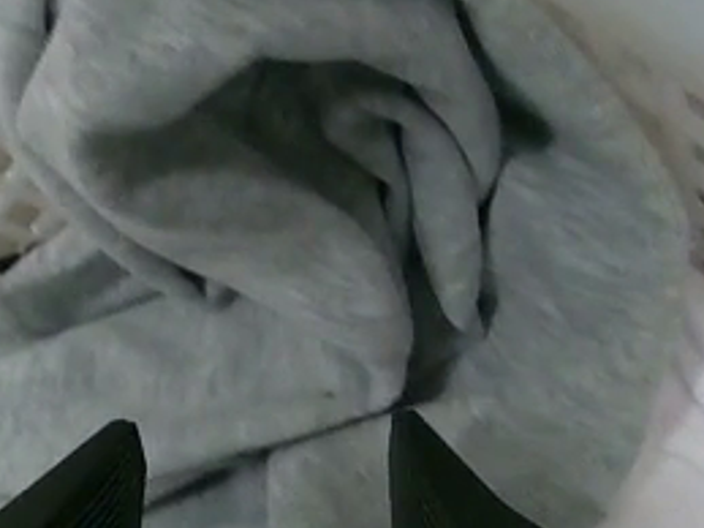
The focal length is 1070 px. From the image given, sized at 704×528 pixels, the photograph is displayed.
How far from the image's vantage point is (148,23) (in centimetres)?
12.9

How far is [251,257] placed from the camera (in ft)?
0.526

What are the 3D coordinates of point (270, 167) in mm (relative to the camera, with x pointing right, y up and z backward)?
(-12, 14, -152)

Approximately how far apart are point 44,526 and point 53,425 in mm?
108

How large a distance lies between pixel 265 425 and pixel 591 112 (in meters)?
0.080

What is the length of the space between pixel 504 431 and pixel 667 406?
0.087ft

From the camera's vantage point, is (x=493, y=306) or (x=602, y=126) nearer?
(x=602, y=126)

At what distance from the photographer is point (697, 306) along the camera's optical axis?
0.168m

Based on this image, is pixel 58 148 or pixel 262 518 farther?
pixel 262 518

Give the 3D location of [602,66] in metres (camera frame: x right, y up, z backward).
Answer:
(0.032, 0.025, -0.139)

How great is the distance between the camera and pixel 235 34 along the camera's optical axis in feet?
0.429

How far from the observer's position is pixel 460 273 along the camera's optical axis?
0.557ft

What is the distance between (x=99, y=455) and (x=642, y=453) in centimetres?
9.3

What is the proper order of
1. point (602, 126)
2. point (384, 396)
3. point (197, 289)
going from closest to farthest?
point (602, 126)
point (384, 396)
point (197, 289)

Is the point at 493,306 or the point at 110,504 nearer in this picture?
the point at 110,504

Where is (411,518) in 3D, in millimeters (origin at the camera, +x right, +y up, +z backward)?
(6, -27, -112)

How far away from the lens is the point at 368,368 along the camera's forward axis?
171 mm

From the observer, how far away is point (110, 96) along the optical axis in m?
0.129

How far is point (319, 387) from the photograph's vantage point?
0.592 feet

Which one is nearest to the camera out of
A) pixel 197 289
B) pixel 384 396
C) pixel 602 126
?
pixel 602 126

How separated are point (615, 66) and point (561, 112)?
1.0 centimetres

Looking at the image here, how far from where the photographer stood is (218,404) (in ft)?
0.637

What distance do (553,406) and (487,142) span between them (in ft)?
0.139
